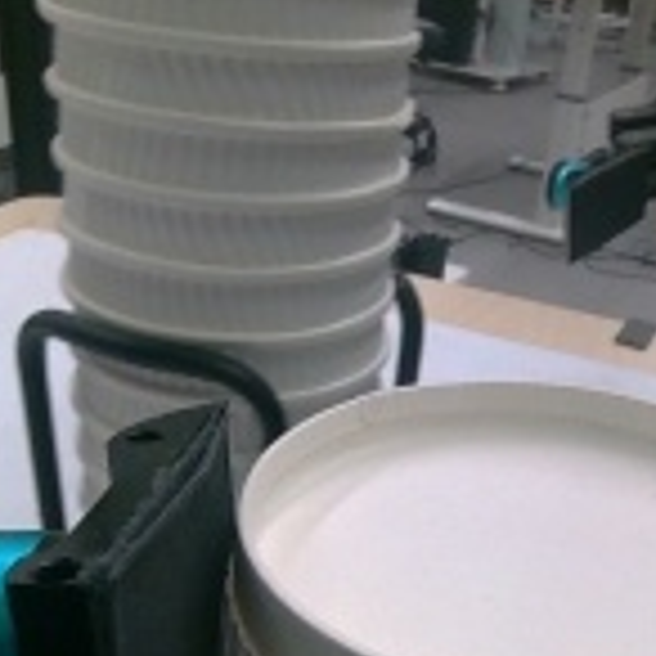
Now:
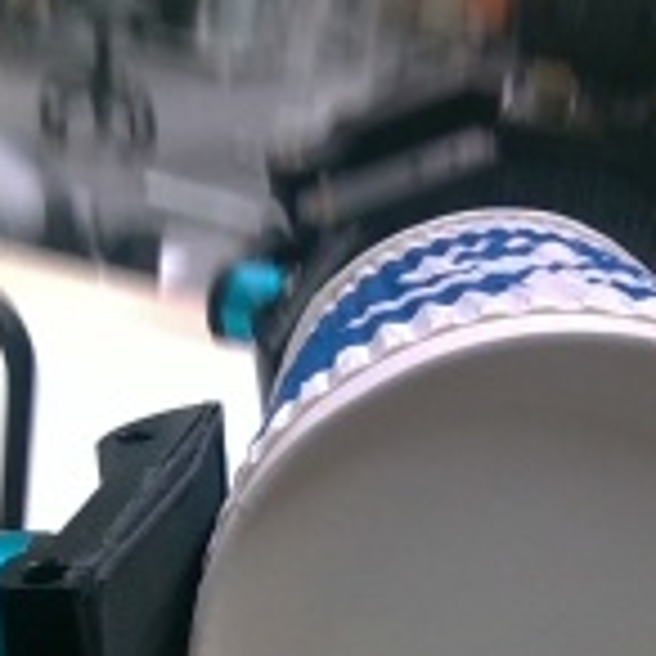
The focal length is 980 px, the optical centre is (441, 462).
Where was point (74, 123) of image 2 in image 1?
hidden
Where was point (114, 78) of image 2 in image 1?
hidden
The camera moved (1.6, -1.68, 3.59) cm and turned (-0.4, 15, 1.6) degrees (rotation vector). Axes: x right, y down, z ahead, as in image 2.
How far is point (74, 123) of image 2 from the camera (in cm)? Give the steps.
Match in image 1: hidden, so can't triangulate
Estimated depth ≈ 304.3 cm
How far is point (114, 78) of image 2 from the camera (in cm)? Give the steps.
Match in image 1: hidden, so can't triangulate
Estimated depth ≈ 315.9 cm
